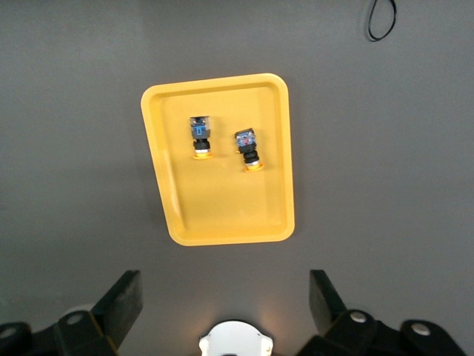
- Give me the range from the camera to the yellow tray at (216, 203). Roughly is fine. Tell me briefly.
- In this image, the depth of the yellow tray at (216, 203) is roughly 61 cm.
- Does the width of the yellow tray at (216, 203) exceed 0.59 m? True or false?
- false
